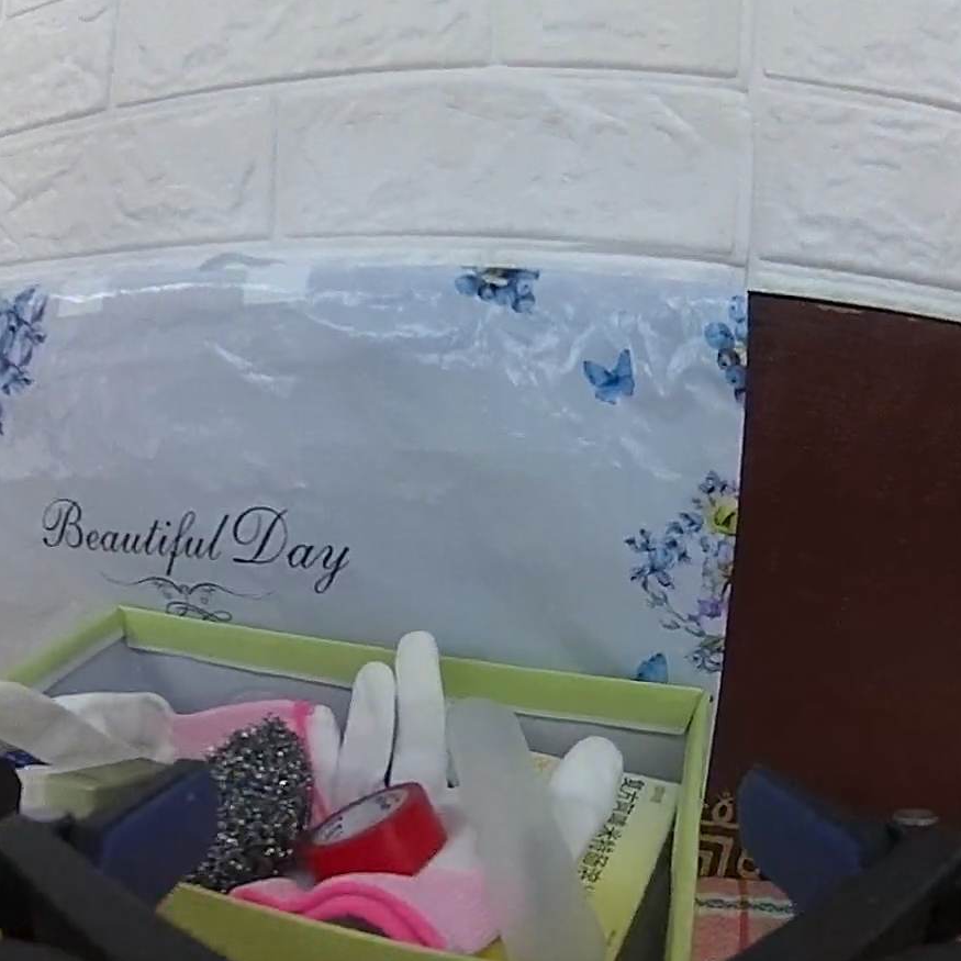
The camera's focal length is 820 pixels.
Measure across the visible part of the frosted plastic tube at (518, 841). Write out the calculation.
Physical size ≈ 2.7 cm
Edge pixels: (478, 857), (558, 826)
Size in the image = √((558 − 478)² + (857 − 826)²) = 86 px
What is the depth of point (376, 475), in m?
0.323
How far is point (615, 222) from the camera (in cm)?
29.5
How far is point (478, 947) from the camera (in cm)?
19.4
